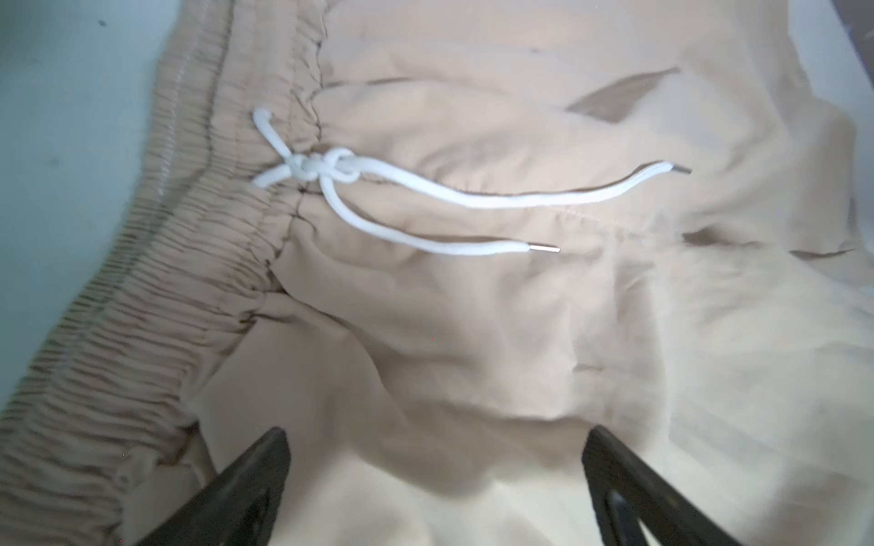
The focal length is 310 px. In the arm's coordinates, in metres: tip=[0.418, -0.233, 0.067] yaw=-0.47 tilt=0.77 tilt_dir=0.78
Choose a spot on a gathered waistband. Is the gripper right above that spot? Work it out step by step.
Gathered waistband: pixel (156, 283)
Spot straight below the gripper: (402, 416)
Error right in the image ≈ -0.101 m
Error up in the image ≈ 0.052 m
Image right, in the arm's axes = (cos(yaw), sin(yaw)) = (cos(-0.47), sin(-0.47)) = (0.892, -0.453)
Image up, in the arm's axes = (-sin(yaw), cos(yaw)) = (0.453, 0.892)
Move = error right · image right + error up · image up = -0.101 · (0.892, -0.453) + 0.052 · (0.453, 0.892) = (-0.067, 0.092) m
Target = tip + move = (0.418, -0.233) + (-0.067, 0.092) = (0.351, -0.141) m
Length of the move = √((-0.067)² + 0.092²) = 0.114 m
Lined up (within 0.02 m)? 0.114 ≥ 0.02, so no
